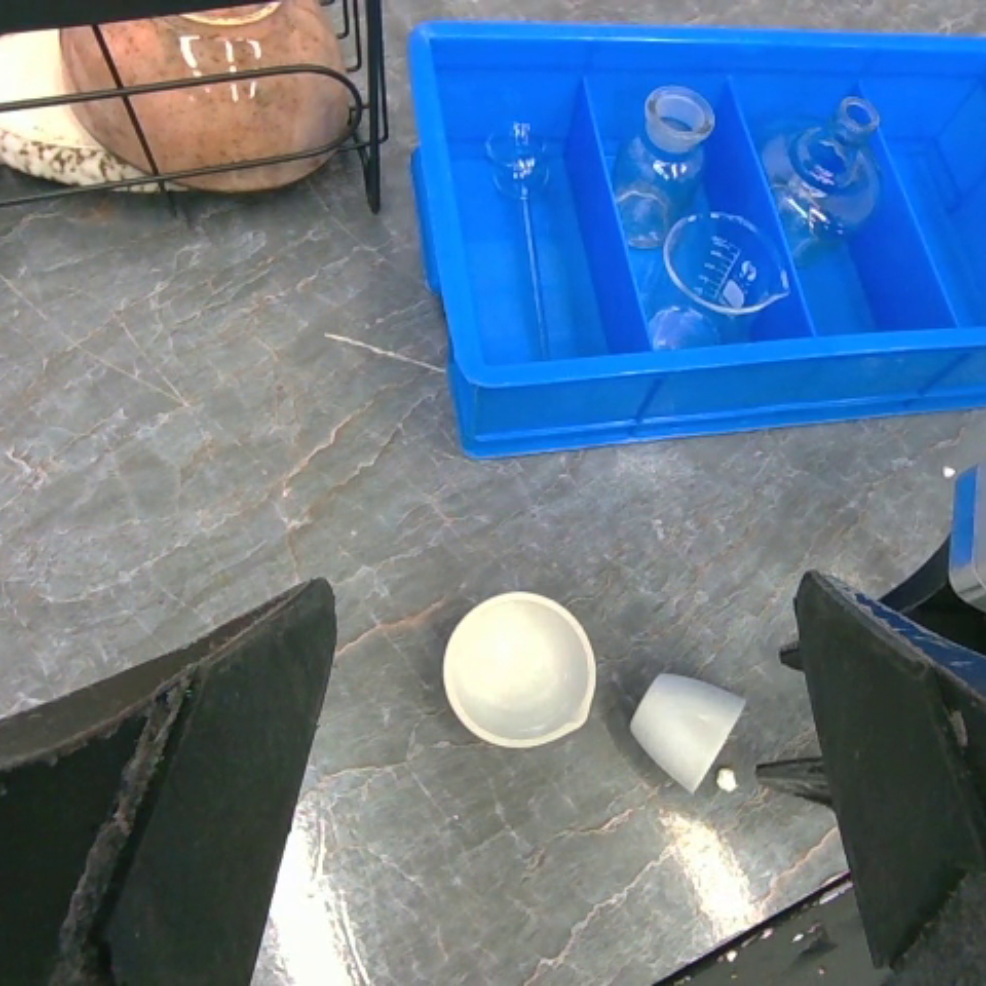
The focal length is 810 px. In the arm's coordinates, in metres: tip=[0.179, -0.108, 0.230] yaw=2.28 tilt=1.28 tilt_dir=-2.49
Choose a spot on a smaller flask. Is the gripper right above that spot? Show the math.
Smaller flask: pixel (660, 163)
Where the gripper would land: (485, 724)
Offset right in the picture: about 0.073 m
Offset up in the picture: about 0.269 m
Picture right, in the arm's axes = (cos(yaw), sin(yaw)) = (cos(2.28), sin(2.28)) = (-0.651, 0.759)
Picture up, in the arm's axes = (-sin(yaw), cos(yaw)) = (-0.759, -0.651)
Move = offset right * picture right + offset up * picture up = 0.073 * (-0.651, 0.759) + 0.269 * (-0.759, -0.651) = (-0.252, -0.120) m
Target = tip + move = (0.179, -0.108) + (-0.252, -0.120) = (-0.073, -0.228) m
Length of the move = sqrt((-0.252)^2 + (-0.120)^2) = 0.279 m
Lined up (within 0.02 m)? 0.279 >= 0.02, so no
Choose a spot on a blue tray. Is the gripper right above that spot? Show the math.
Blue tray: pixel (980, 282)
Where the gripper would land: (485, 724)
Offset right in the picture: about 0.291 m
Offset up in the picture: about 0.267 m
Picture right, in the arm's axes = (cos(yaw), sin(yaw)) = (cos(2.28), sin(2.28)) = (-0.651, 0.759)
Picture up, in the arm's axes = (-sin(yaw), cos(yaw)) = (-0.759, -0.651)
Move = offset right * picture right + offset up * picture up = 0.291 * (-0.651, 0.759) + 0.267 * (-0.759, -0.651) = (-0.392, 0.047) m
Target = tip + move = (0.179, -0.108) + (-0.392, 0.047) = (-0.213, -0.061) m
Length of the move = sqrt((-0.392)^2 + 0.047^2) = 0.395 m
Lined up (within 0.02 m)? 0.395 >= 0.02, so no
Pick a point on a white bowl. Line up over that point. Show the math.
White bowl: pixel (518, 658)
Where the gripper would land: (485, 724)
Offset right in the picture: about 0.014 m
Offset up in the picture: about 0.030 m
Picture right, in the arm's axes = (cos(yaw), sin(yaw)) = (cos(2.28), sin(2.28)) = (-0.651, 0.759)
Picture up, in the arm's axes = (-sin(yaw), cos(yaw)) = (-0.759, -0.651)
Move = offset right * picture right + offset up * picture up = 0.014 * (-0.651, 0.759) + 0.030 * (-0.759, -0.651) = (-0.032, -0.009) m
Target = tip + move = (0.179, -0.108) + (-0.032, -0.009) = (0.147, -0.117) m
Length of the move = sqrt((-0.032)^2 + (-0.009)^2) = 0.033 m
Already lined up (within 0.02 m)? 0.033 >= 0.02, so no
